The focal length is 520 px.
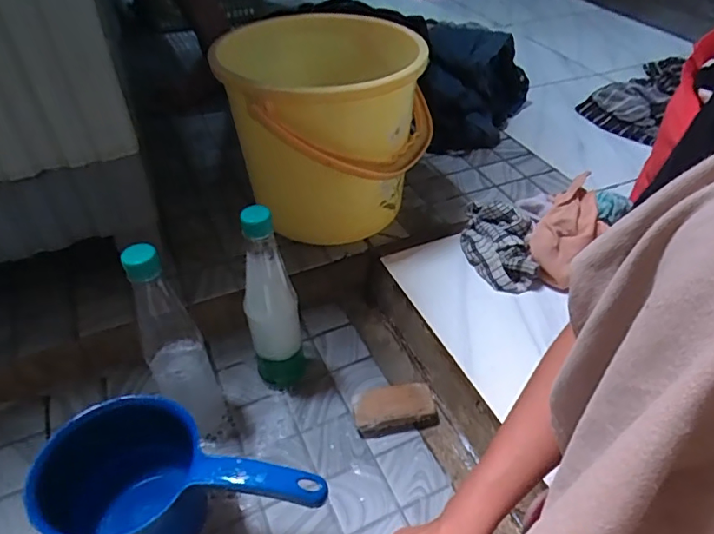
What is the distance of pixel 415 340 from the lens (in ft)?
2.258

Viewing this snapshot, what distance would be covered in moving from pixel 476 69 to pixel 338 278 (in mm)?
472

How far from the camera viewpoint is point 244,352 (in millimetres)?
715

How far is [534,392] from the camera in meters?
0.405

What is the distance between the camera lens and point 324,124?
23.68 inches

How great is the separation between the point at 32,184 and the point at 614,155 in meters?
0.930

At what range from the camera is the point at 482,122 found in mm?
973

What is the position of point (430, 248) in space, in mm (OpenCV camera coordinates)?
(109, -27, 760)

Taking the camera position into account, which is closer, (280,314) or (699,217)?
(699,217)

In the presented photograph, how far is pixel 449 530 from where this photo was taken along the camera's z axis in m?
0.386

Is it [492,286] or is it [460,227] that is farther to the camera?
[460,227]

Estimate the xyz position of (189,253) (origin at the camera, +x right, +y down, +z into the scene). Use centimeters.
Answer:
(-24.4, -1.9, 77.1)

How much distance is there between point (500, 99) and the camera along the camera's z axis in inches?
39.90

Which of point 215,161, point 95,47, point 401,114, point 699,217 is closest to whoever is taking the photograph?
point 699,217

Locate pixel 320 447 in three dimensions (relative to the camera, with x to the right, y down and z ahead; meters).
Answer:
(-0.043, 0.212, 0.609)

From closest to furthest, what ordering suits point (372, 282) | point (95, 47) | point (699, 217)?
point (699, 217)
point (95, 47)
point (372, 282)

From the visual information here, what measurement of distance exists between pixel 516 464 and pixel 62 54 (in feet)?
1.907

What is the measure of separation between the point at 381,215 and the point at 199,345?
0.320 metres

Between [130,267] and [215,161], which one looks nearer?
[130,267]

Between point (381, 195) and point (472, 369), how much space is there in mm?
272

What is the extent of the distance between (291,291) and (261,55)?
1.287ft

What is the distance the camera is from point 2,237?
615 millimetres

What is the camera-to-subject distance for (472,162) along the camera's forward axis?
931 millimetres
